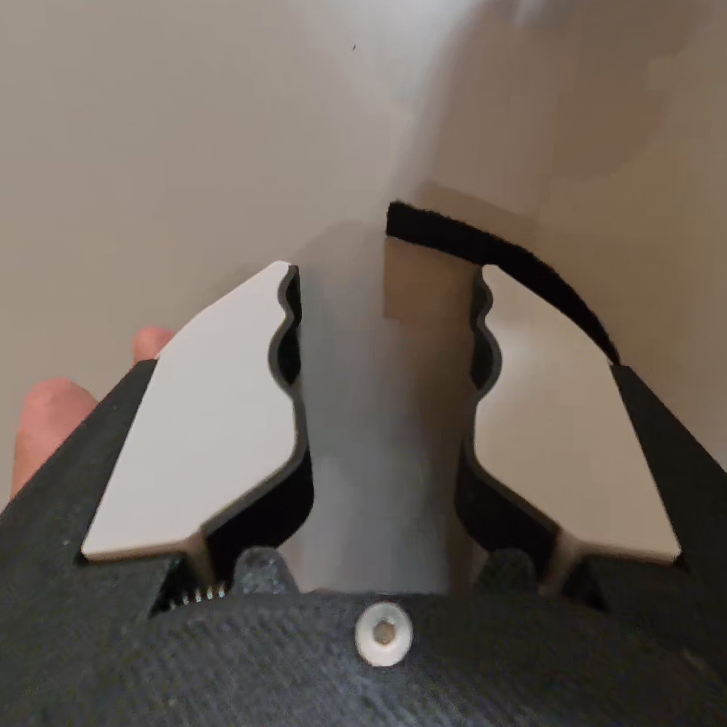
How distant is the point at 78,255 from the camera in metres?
0.155

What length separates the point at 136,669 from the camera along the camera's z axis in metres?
0.053

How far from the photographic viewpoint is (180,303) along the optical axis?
15.3 cm

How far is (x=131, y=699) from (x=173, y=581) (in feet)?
0.049

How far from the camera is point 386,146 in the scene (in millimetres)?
150

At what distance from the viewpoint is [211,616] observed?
0.056m

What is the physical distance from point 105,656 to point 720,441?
0.160m

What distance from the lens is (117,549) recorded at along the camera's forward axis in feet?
0.221

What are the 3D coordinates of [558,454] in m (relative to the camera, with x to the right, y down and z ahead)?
(0.030, 0.013, 0.075)

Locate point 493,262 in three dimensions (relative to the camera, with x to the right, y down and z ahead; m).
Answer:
(0.042, -0.033, 0.147)

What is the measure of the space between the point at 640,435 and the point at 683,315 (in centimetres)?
9.0

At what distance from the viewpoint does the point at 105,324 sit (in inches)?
6.07

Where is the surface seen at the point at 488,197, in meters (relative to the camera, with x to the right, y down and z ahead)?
(0.041, -0.055, 0.148)

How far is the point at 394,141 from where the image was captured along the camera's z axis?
5.90 inches

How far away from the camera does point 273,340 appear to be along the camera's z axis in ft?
0.324

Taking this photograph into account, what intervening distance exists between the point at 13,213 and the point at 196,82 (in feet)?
0.236
